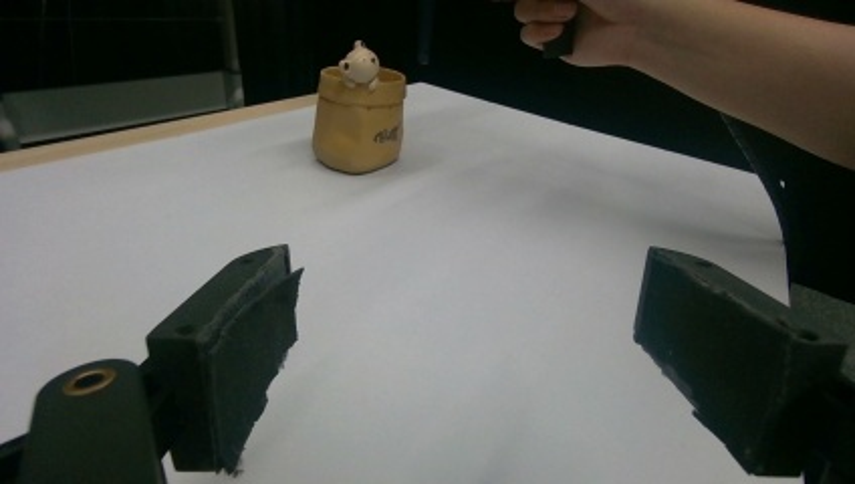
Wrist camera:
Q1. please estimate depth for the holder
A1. It's about 0.363 meters away.

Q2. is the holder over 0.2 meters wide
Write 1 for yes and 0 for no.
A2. 0

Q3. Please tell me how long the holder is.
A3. Around 0.102 meters long.

